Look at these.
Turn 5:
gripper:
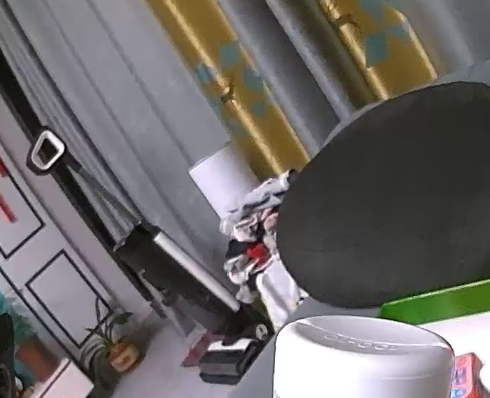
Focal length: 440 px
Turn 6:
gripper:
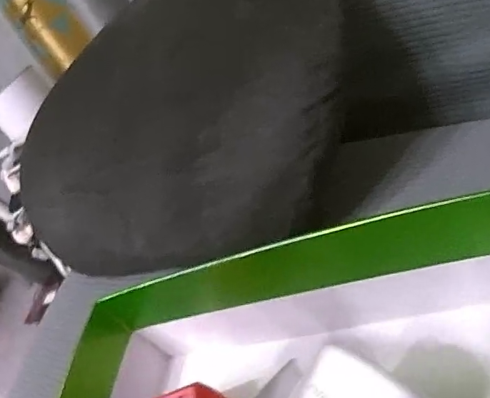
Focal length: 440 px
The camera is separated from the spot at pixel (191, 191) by 26 centimeters.
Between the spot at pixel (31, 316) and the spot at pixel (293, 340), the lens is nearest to the spot at pixel (293, 340).
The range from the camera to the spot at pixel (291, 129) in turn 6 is 22 centimeters.
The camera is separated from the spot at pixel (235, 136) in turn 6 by 25 centimeters.
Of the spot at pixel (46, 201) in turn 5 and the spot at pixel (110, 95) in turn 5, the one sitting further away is the spot at pixel (46, 201) in turn 5.
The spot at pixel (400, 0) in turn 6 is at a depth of 30 centimeters.
